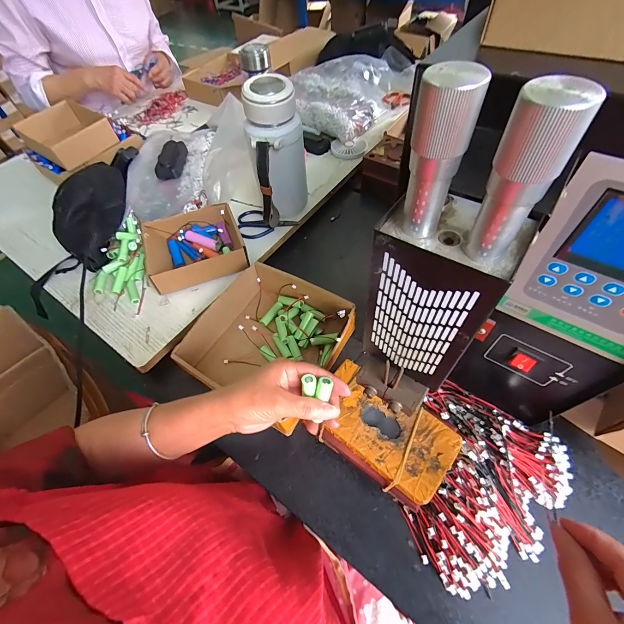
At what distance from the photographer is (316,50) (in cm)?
101.5

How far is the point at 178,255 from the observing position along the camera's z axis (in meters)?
0.591

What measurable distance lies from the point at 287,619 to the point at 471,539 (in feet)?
0.756

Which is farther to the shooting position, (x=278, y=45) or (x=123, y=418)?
(x=278, y=45)

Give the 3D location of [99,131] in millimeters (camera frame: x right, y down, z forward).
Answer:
(-468, -398, 686)

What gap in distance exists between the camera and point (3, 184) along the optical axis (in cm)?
78.4

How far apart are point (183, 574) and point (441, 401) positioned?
1.129ft

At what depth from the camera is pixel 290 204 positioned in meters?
0.616

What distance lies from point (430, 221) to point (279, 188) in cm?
48.3

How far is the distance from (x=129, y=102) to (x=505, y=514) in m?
1.334

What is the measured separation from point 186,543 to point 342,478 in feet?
0.720

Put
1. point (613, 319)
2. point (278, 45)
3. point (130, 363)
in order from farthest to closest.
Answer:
1. point (278, 45)
2. point (130, 363)
3. point (613, 319)

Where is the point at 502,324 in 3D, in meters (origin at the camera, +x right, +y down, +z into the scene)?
(0.186, 0.012, 0.304)

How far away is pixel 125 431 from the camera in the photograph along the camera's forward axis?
0.334 meters

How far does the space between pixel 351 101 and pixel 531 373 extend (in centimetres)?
76.9

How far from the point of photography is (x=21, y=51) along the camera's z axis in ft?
2.864

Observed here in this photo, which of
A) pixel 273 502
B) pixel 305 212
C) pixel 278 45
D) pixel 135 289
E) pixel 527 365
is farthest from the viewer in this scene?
pixel 278 45

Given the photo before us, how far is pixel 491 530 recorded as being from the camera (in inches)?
13.49

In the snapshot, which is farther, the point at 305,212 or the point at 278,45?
the point at 278,45

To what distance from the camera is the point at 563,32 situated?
17.4cm

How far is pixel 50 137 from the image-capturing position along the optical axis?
2.531 feet

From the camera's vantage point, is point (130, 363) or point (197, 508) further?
point (130, 363)

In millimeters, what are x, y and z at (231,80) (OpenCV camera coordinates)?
(-248, -711, 953)
